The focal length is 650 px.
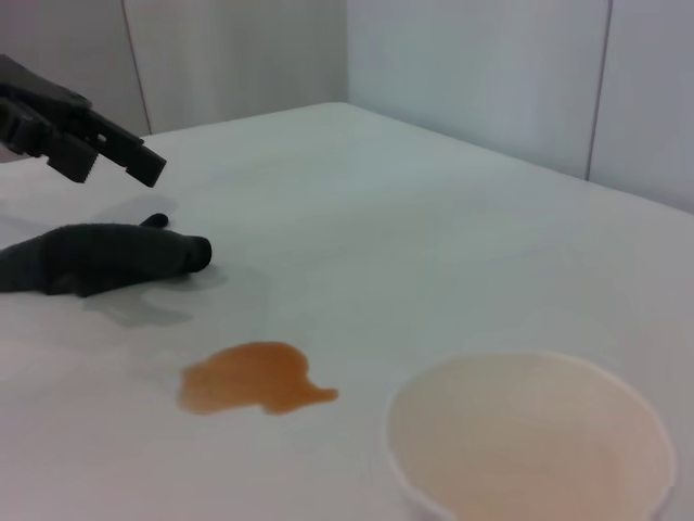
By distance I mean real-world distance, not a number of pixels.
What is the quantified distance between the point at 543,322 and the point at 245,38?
81.3 cm

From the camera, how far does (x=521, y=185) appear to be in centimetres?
55.5

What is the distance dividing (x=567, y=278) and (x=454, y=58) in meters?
0.331

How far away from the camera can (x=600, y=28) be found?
0.511 metres

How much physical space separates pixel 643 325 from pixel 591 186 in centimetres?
21.1

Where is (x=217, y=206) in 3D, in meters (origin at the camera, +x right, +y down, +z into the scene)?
(-0.112, -0.046, 0.540)

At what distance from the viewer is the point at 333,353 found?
34.8 centimetres

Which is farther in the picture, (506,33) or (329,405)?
(506,33)

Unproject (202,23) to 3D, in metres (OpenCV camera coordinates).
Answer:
(-0.258, -0.405, 1.121)

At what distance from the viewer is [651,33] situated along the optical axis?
472 mm

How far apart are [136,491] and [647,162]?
0.427 metres

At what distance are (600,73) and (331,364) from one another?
34.2 cm

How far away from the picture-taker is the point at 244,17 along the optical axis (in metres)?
1.017

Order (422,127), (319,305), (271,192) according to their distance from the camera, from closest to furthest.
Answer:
(319,305) → (271,192) → (422,127)

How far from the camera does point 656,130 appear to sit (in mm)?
492

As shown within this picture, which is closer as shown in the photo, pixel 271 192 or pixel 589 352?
pixel 589 352

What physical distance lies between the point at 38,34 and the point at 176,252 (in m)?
0.929

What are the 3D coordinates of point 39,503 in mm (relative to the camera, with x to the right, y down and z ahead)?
(-125, 95, 263)

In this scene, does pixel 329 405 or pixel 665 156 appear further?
pixel 665 156

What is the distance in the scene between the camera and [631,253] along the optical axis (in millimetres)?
437

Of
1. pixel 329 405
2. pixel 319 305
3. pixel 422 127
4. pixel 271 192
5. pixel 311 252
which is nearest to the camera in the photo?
pixel 329 405

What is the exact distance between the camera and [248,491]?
26.3 centimetres

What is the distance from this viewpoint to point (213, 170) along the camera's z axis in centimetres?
62.2
